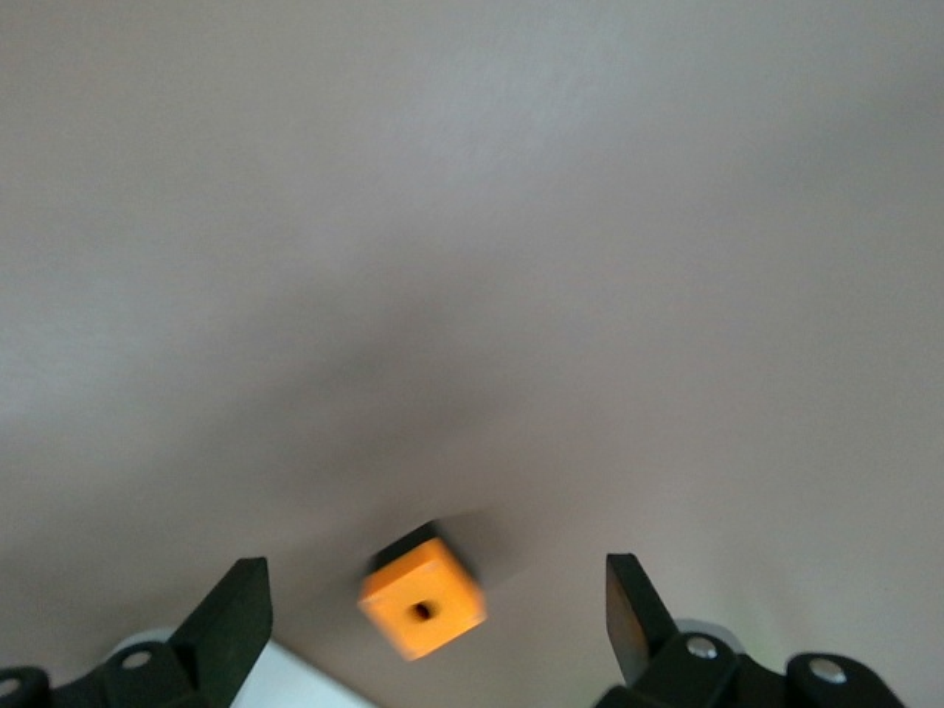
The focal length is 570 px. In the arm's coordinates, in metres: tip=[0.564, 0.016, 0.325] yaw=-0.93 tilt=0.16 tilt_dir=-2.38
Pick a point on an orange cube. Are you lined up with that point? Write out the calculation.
Orange cube: pixel (424, 608)
Where the gripper would land: (451, 323)
Offset right in the picture ≈ -0.028 m
Offset up in the picture ≈ -0.243 m
Picture right, in the arm's axes = (cos(yaw), sin(yaw)) = (cos(-0.93), sin(-0.93)) = (0.598, -0.802)
Picture up, in the arm's axes = (-sin(yaw), cos(yaw)) = (0.802, 0.598)
Move = offset right × picture right + offset up × picture up = -0.028 × (0.598, -0.802) + (-0.243) × (0.802, 0.598) = (-0.212, -0.123) m
New position = tip + move = (0.564, 0.016) + (-0.212, -0.123) = (0.352, -0.107) m
Length of the move = √((-0.212)² + (-0.123)²) = 0.245 m
Lined up (within 0.02 m)? 0.245 ≥ 0.02, so no
